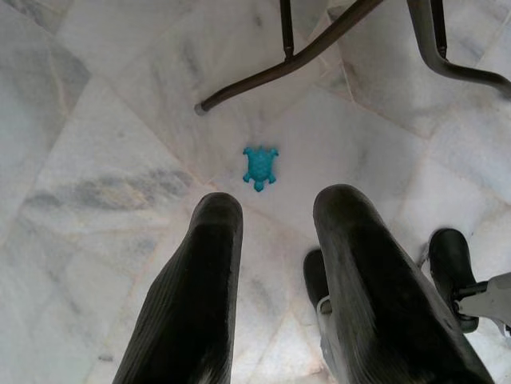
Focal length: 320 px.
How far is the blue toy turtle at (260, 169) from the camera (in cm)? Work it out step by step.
Actual span ≈ 9.4 cm
Endpoints: (260, 146), (260, 191)
Span in the image = 191 - 146 = 45 px
Distance from the camera = focal length × actual span / span in the image = 320 × 9.4 / 45 = 66.8 cm
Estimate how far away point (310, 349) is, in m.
0.646
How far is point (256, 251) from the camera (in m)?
0.665
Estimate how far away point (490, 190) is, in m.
0.636
